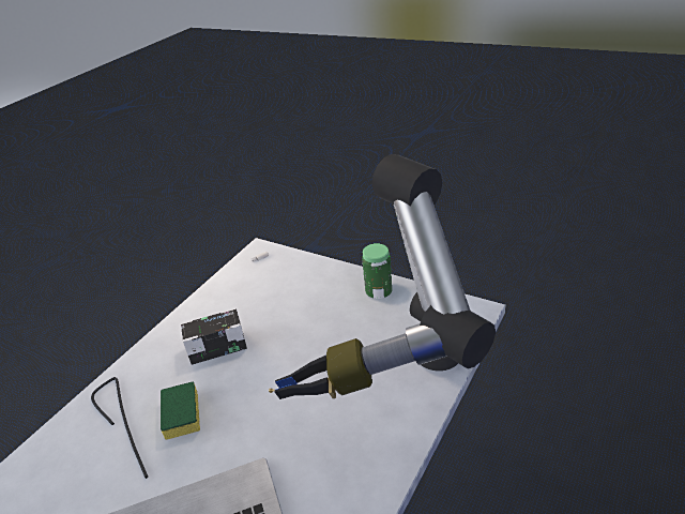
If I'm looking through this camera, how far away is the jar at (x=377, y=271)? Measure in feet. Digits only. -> 4.4
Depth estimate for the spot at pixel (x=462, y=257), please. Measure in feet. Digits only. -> 8.7
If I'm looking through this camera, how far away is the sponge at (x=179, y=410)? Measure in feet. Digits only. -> 3.7
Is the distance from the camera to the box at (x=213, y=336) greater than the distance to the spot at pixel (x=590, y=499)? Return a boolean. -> False
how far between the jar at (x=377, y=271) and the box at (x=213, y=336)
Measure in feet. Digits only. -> 1.3
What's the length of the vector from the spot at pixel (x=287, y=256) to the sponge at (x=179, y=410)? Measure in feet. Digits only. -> 1.9
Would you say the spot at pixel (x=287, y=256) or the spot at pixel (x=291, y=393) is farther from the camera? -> spot at pixel (x=287, y=256)
